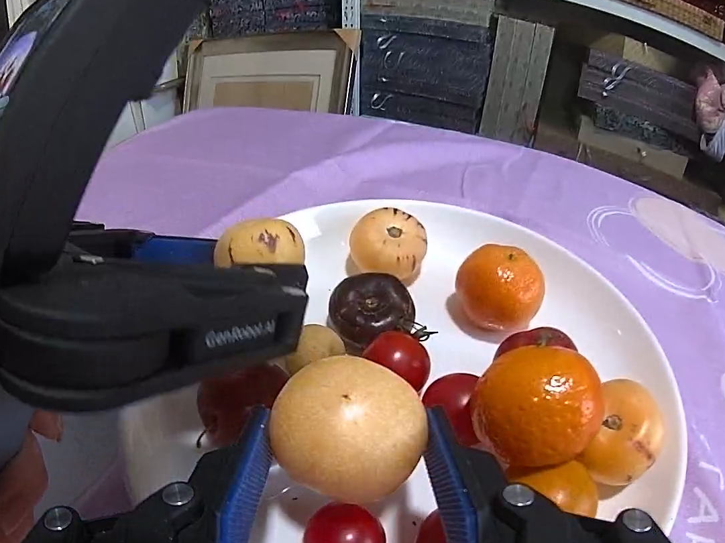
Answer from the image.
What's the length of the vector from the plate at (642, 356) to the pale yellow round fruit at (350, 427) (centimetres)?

approx 16.4 centimeters

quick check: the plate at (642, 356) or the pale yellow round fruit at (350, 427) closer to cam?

The nearer one is the pale yellow round fruit.

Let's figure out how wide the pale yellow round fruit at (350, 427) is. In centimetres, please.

I'd put it at 4.4 centimeters.

